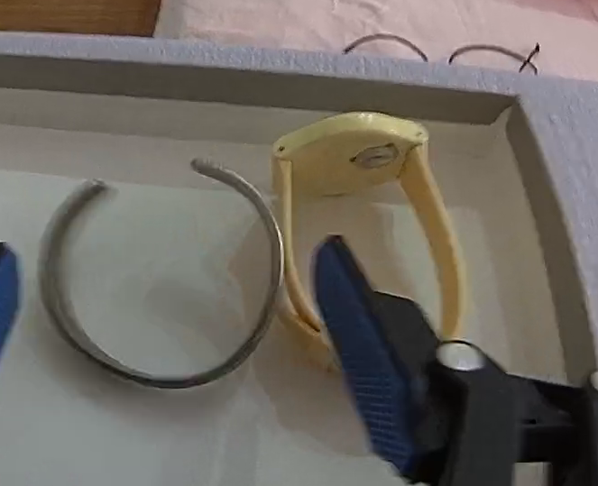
The point at (23,203) is it farther from camera than the point at (34,397)? yes
what's the gap in depth from the point at (320,354) to the point at (467,50)
Tell me briefly. 56.3 centimetres, approximately.
Given 9 centimetres, is the point at (139,303) nearer the camera than that? no
does the camera sit more than 30 centimetres from the point at (510,273) no
In this picture, how far from the camera is the point at (91,289)? Tell me briefly. Looks like 16.0 centimetres.
How long would a straight line from the point at (320,354) to the point at (34,397) be? Tell me briefly. My estimate is 8.0 centimetres.
